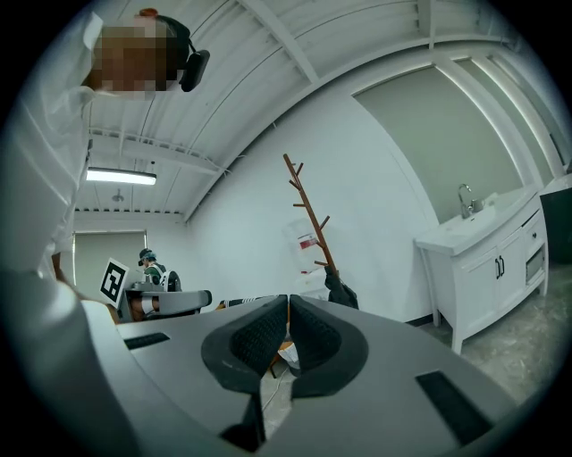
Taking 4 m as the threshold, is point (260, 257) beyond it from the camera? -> no
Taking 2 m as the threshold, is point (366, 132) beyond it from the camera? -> no
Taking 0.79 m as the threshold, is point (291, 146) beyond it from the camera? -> yes
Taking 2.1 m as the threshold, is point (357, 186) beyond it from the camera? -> no
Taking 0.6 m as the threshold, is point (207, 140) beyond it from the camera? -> yes
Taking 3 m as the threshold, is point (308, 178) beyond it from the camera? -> no
